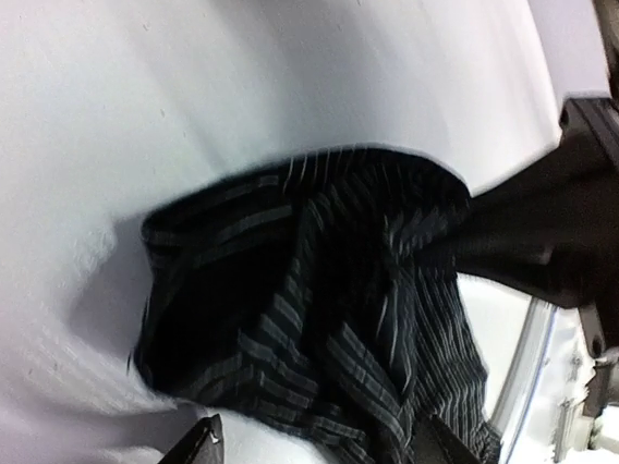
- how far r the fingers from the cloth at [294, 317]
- about 1.4 inches
